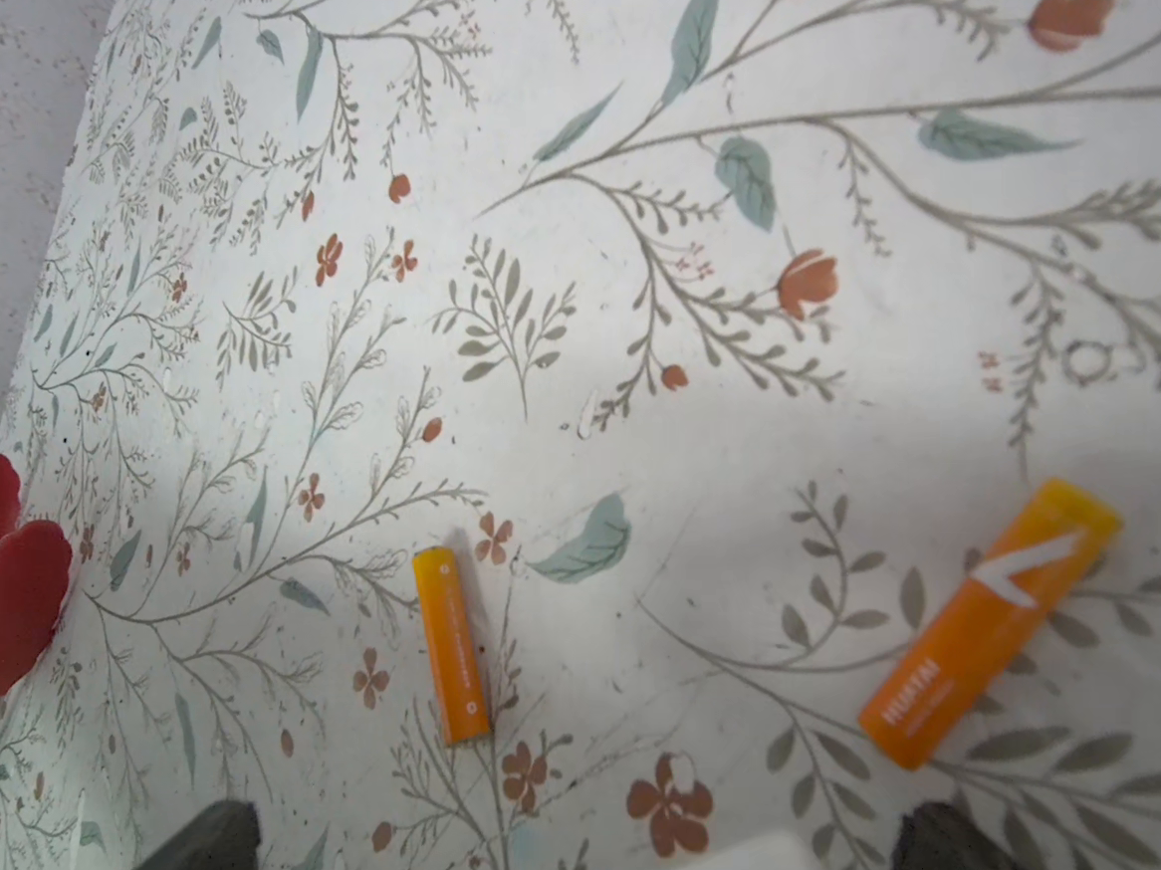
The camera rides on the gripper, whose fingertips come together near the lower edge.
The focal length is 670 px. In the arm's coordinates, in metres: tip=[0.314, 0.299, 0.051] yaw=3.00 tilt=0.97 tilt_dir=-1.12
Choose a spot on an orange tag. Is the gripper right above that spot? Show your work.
Orange tag: at (1044, 553)
Going straight down, the gripper lands at: (696, 802)
Error right in the image ~ 0.059 m
Error up in the image ~ 0.035 m
Image right, in the arm's axes = (cos(yaw), sin(yaw)) = (cos(3.00), sin(3.00)) = (-0.990, 0.141)
Image up, in the arm's axes = (-sin(yaw), cos(yaw)) = (-0.141, -0.990)
Move = error right * image right + error up * image up = 0.059 * (-0.990, 0.141) + 0.035 * (-0.141, -0.990) = (-0.063, -0.026) m
Goal = tip + move = (0.314, 0.299) + (-0.063, -0.026) = (0.251, 0.273) m
Length of the move = sqrt((-0.063)**2 + (-0.026)**2) = 0.068 m
Lined up (within 0.02 m)? 0.068 >= 0.02, so no
